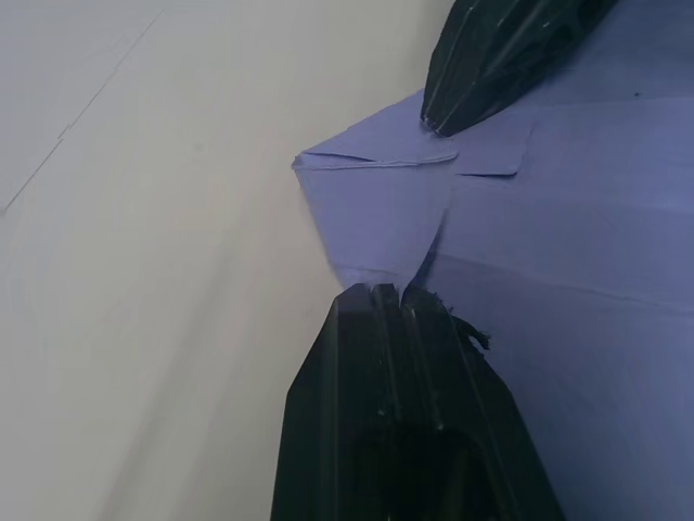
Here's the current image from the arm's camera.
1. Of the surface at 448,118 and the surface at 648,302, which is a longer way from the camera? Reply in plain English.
Between the surface at 448,118 and the surface at 648,302, the greater distance from the camera belongs to the surface at 448,118.
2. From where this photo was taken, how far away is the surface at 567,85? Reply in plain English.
The picture puts the surface at 567,85 at a depth of 0.105 metres.
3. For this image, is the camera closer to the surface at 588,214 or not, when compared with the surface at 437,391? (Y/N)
N
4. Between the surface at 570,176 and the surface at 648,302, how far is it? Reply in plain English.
The distance from the surface at 648,302 to the surface at 570,176 is 0.034 metres.
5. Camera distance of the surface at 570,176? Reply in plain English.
The z-distance from the camera to the surface at 570,176 is 0.100 metres.
